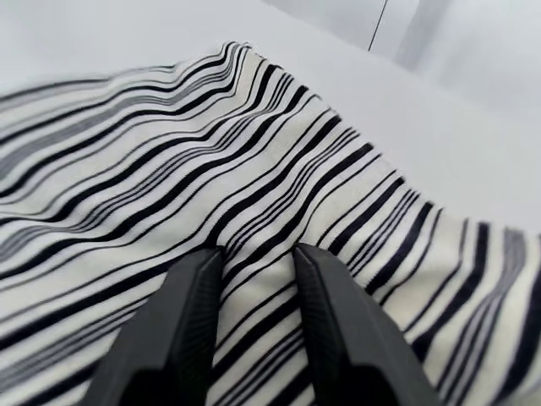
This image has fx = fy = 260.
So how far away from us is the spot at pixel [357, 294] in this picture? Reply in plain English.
The spot at pixel [357, 294] has a depth from the camera of 6.7 cm.
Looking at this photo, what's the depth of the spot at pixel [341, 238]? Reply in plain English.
The spot at pixel [341, 238] appears at a camera distance of 9.8 cm.
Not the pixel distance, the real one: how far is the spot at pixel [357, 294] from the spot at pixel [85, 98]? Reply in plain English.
From the spot at pixel [357, 294] to the spot at pixel [85, 98] it is 13.7 cm.
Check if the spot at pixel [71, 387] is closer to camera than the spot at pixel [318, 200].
Yes
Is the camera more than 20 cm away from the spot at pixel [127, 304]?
No
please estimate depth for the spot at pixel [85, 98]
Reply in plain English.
The depth at the spot at pixel [85, 98] is 11.4 cm.
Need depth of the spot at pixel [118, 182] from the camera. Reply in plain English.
From the lens, the spot at pixel [118, 182] is about 10.1 cm away.
